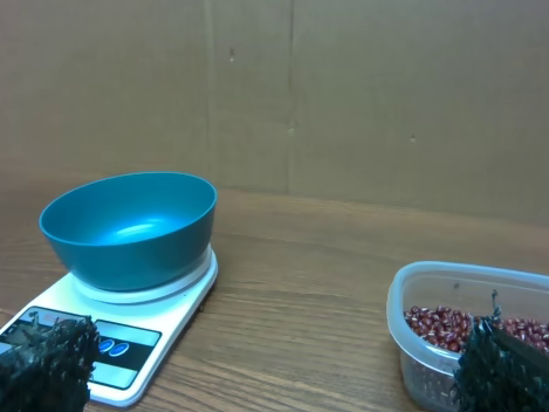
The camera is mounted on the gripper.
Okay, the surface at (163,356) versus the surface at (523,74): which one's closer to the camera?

the surface at (163,356)

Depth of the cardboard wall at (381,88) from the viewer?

552 mm

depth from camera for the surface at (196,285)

386 mm

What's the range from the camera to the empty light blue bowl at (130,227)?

452 mm

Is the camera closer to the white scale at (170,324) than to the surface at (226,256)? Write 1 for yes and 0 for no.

1

